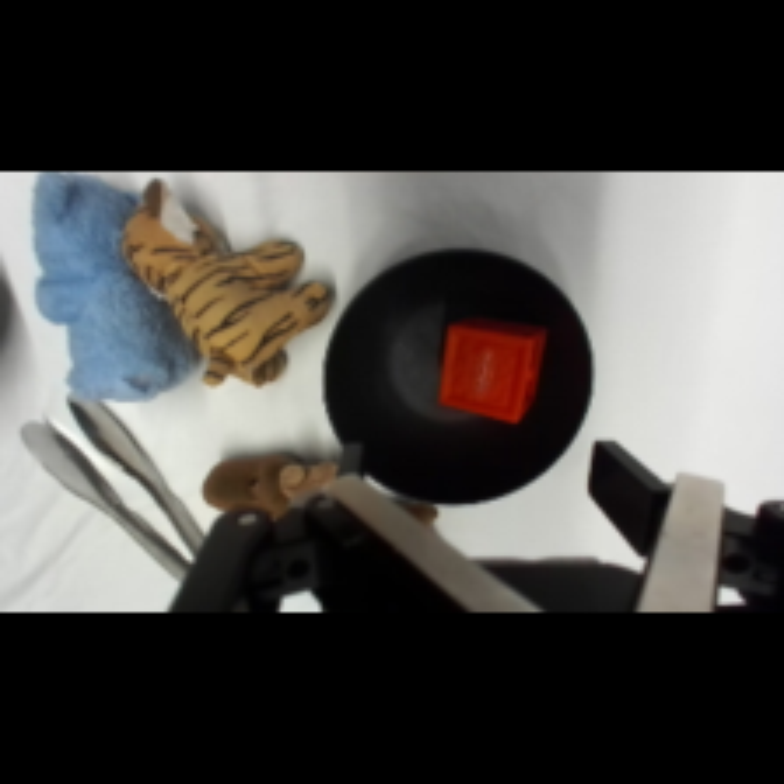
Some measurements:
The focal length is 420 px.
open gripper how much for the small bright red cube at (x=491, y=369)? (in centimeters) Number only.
6.2
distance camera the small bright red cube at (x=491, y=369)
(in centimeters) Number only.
28.3
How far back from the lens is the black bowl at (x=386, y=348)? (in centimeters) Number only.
32.2
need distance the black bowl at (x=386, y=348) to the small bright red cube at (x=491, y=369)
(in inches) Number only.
3.3
